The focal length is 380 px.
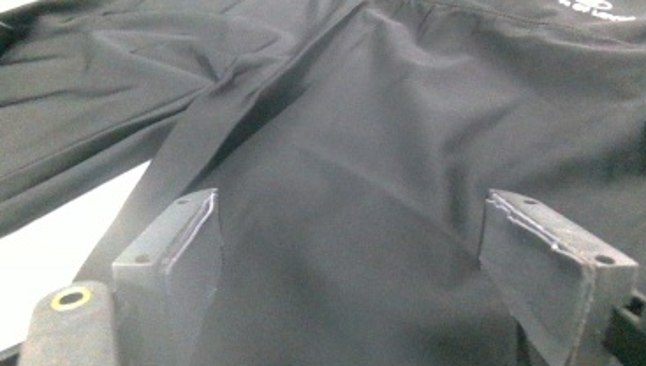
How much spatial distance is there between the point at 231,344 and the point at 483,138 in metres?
0.141

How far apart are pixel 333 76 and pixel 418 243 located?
109mm

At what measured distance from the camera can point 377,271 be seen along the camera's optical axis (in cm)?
14.3

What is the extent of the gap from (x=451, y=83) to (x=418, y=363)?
0.471ft

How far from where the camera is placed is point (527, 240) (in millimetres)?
82

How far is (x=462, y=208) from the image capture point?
0.158m

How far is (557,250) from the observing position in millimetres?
73

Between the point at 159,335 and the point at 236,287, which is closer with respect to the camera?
the point at 159,335

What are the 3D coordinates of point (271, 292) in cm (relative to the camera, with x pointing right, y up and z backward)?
(-1.9, -4.0, -13.9)

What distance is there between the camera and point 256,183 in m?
0.169

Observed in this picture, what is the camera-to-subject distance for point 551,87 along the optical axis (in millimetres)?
201

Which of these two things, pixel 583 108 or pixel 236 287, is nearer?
pixel 236 287

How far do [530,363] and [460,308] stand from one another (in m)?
0.026

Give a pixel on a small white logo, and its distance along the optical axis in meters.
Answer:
(592, 4), 0.246 meters

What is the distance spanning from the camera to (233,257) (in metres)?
0.148

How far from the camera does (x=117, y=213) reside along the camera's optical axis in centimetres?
16.1

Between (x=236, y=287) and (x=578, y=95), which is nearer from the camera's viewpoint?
(x=236, y=287)

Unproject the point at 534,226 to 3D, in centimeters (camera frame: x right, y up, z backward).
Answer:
(4.5, -0.9, -8.1)
